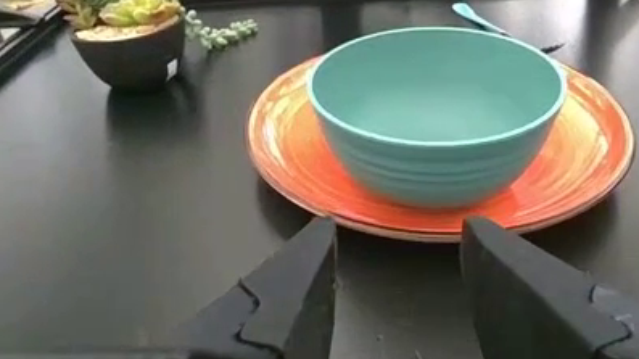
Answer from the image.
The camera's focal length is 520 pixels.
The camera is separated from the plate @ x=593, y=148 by 32.6 cm.
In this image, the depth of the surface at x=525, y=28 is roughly 55.0 cm.
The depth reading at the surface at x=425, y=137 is 36.0 cm.
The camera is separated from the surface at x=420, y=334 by 25.3 cm.
